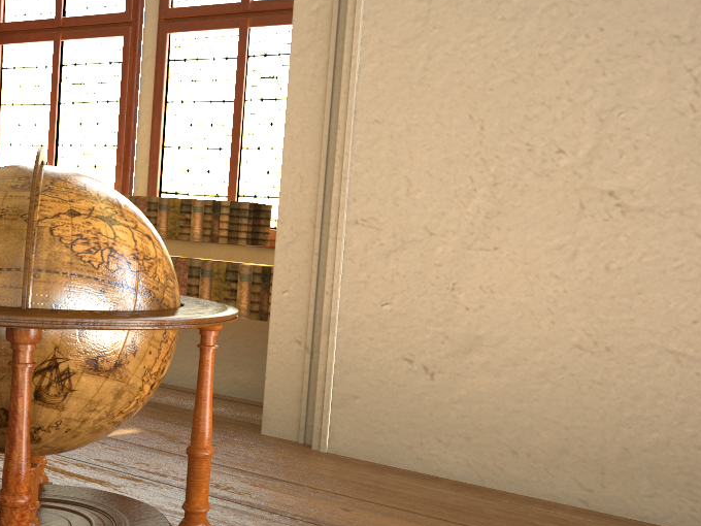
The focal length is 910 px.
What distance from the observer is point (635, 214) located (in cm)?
449

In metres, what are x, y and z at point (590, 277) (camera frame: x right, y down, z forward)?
(1.18, 0.08, 4.59)

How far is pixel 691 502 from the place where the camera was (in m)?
4.34

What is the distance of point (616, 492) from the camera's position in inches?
177

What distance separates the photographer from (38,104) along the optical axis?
25.7ft

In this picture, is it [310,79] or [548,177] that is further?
[310,79]

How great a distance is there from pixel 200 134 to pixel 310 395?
2522 mm

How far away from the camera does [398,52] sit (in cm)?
511

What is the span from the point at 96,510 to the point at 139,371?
738 millimetres

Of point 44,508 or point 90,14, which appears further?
point 90,14

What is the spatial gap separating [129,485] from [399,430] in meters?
1.56

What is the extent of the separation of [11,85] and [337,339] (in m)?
4.48

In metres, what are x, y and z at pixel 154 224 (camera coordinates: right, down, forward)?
(-1.38, -0.27, 6.39)

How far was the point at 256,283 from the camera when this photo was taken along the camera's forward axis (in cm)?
595

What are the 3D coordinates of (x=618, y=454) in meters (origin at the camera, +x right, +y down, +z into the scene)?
(1.30, 0.93, 4.50)

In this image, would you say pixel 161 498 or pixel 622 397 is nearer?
pixel 161 498

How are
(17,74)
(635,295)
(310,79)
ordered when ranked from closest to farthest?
(635,295)
(310,79)
(17,74)

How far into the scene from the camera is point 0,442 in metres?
2.56

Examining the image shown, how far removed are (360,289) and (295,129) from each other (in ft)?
3.54

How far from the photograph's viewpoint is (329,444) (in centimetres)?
527

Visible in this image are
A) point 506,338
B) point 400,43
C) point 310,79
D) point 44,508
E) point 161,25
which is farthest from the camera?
point 161,25

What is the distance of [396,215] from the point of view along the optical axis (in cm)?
510

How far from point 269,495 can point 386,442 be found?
3.33ft
